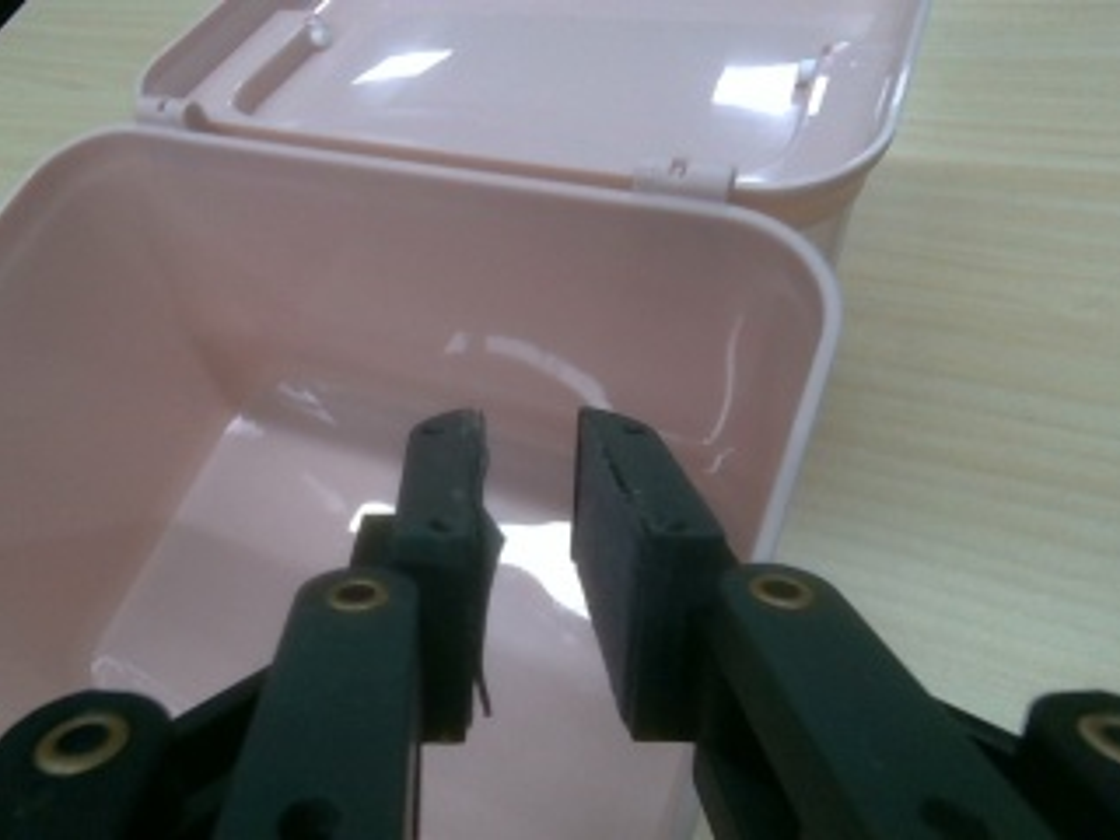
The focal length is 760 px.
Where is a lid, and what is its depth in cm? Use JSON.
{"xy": [302, 82], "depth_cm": 26.9}
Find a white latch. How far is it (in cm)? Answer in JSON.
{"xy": [666, 176], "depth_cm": 15.8}
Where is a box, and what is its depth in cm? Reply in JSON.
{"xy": [57, 509], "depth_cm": 25.3}
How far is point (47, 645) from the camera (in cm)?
25.9
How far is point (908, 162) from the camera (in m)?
0.295
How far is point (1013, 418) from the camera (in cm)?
24.0
